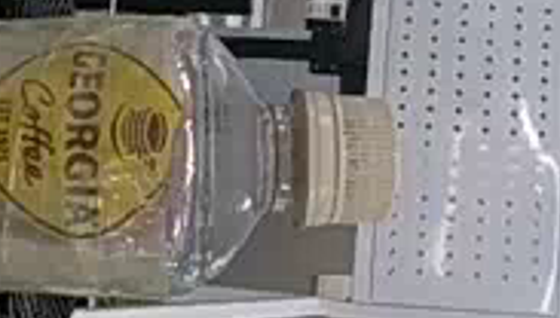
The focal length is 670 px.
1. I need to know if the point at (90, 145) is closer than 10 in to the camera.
Yep.
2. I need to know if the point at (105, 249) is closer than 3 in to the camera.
Nope.
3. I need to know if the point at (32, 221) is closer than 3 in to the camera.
Nope.
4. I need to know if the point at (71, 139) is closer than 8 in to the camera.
Yep.
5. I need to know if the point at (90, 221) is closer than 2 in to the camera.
Nope.
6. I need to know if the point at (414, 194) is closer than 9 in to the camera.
Nope.
